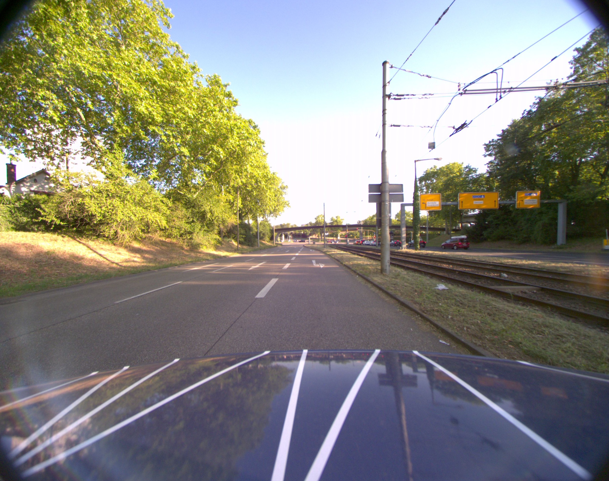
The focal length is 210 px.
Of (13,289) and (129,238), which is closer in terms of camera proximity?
(13,289)

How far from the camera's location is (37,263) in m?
10.3

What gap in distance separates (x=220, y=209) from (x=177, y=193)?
6636 millimetres

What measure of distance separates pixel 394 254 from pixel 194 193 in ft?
82.9

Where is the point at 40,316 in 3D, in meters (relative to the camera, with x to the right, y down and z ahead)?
(-6.57, 1.83, 5.29)

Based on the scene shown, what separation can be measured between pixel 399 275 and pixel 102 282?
12909 mm

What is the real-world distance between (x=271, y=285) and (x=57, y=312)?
5760mm

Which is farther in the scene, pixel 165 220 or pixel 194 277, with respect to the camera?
pixel 165 220

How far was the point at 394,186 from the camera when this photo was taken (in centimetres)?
831

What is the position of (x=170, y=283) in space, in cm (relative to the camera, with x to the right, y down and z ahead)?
(-579, 175, 918)

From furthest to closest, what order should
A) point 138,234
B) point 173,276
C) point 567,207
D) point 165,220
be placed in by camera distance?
1. point 567,207
2. point 165,220
3. point 138,234
4. point 173,276

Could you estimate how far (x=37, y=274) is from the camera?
938 cm

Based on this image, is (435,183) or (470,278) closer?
(470,278)

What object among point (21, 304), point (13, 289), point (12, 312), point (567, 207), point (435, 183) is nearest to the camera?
point (12, 312)

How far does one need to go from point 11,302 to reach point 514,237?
156 ft

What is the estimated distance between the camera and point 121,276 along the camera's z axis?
35.3ft

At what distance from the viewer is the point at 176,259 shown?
1796 centimetres

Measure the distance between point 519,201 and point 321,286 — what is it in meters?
31.0

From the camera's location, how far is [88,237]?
1520 cm

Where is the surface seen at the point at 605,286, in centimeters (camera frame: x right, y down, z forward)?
(988, 142, 705)

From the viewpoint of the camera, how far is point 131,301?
6.44m

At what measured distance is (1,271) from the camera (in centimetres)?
881

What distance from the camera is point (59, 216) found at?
14.5 metres
